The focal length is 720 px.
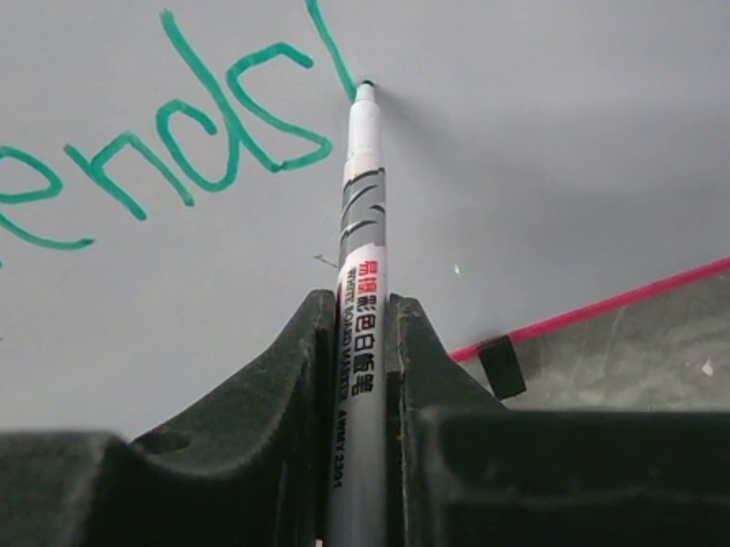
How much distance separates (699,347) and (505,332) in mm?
86

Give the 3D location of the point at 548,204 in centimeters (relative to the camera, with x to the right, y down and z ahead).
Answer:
(5.8, -2.2, 22.3)

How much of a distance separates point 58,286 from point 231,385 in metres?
0.138

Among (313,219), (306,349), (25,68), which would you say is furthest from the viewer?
(313,219)

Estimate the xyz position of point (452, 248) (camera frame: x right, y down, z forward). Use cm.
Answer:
(2.9, -0.8, 23.0)

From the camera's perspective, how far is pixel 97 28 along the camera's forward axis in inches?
6.50

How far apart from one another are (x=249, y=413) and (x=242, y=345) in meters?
0.159

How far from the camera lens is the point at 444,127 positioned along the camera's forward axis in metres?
0.198

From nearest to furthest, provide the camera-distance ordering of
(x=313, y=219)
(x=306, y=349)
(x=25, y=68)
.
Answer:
(x=306, y=349), (x=25, y=68), (x=313, y=219)

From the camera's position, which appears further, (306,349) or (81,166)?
(81,166)

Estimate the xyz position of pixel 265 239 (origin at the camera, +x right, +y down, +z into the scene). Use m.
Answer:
(-0.030, -0.011, 0.216)

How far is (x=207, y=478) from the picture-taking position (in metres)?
0.050

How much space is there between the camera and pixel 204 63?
175 mm

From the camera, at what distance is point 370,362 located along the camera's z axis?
123mm

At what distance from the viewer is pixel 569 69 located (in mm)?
190

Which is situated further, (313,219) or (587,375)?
(587,375)

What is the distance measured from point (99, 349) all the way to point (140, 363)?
14mm

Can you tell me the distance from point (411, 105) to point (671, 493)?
16.8 cm

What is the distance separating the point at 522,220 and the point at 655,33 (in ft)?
0.226

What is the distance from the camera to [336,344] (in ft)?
0.423

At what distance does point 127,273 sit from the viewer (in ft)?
0.715

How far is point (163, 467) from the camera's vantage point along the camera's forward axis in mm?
44

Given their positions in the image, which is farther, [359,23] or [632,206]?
[632,206]
